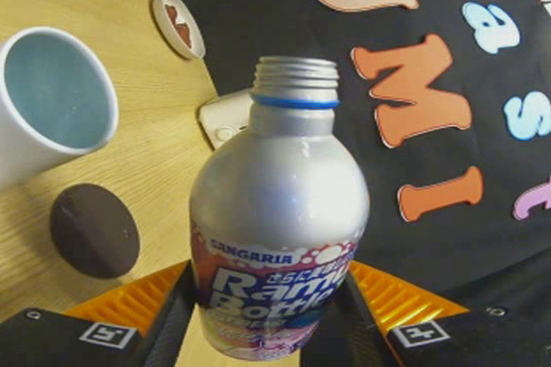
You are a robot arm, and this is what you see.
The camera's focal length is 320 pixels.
The real-world width of the silver bottle is close to 6 centimeters.
The Euclidean distance from the dark round coaster at pixel [94, 230] to the white cup at pixel [9, 114] measures 16 centimeters.
Comparing how far the white cup and the dark round coaster are from the camera, the farther is the dark round coaster.
